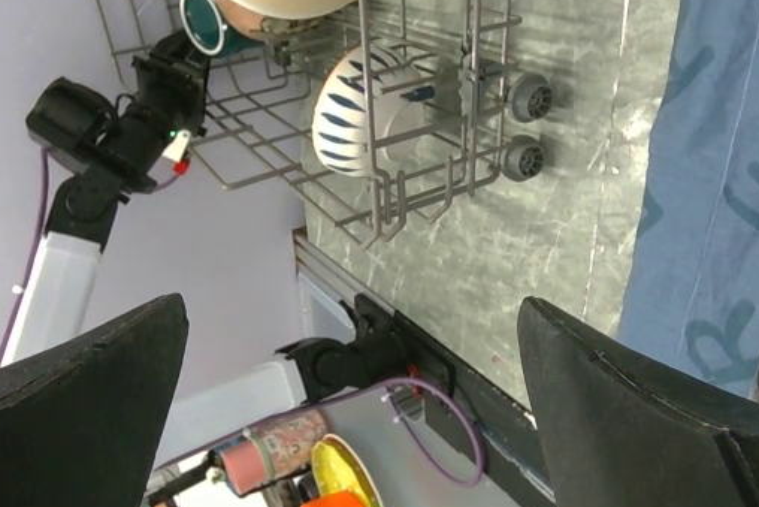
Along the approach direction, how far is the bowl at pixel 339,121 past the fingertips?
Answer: 0.249m.
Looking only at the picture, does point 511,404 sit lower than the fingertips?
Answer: Yes.
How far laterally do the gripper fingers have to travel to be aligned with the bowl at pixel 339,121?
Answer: 0.018m left.
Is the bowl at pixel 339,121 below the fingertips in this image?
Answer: No.
